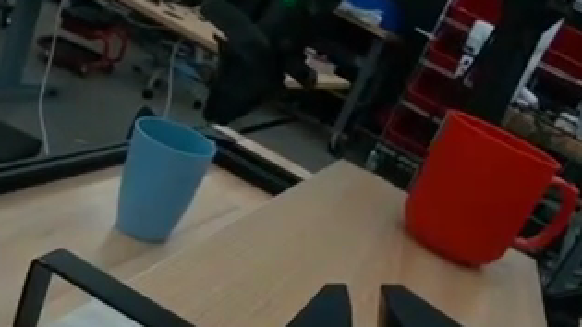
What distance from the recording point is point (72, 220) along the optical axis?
57.0 cm

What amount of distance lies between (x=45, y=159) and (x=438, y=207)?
0.418 m

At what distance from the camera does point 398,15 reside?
3.806 meters

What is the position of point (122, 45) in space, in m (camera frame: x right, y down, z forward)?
(-1.078, -0.753, 3.966)

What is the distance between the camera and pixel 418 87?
12.434 ft

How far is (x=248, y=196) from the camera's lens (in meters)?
0.830

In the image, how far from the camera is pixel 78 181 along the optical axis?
655mm

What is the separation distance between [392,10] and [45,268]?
3835mm

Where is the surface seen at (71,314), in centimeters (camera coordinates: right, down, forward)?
(-7.7, 5.3, 20.9)

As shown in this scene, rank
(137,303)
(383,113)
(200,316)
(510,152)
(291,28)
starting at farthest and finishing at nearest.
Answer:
1. (383,113)
2. (291,28)
3. (510,152)
4. (200,316)
5. (137,303)

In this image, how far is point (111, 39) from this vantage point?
3.913 metres

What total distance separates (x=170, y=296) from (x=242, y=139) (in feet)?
2.581

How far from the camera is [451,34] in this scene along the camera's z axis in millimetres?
3697

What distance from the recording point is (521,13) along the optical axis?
0.678 meters

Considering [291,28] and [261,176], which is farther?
[261,176]

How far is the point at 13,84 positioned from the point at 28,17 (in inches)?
13.05

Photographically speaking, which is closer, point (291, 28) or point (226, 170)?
point (291, 28)

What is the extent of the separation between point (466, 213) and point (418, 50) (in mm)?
3494

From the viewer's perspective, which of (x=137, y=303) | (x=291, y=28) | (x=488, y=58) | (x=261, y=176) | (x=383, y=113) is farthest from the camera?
(x=383, y=113)

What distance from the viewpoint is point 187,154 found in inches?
22.25

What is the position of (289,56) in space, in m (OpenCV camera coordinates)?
(-0.001, -0.095, 0.549)

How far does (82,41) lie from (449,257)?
3681 mm

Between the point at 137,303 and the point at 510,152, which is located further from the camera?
the point at 510,152
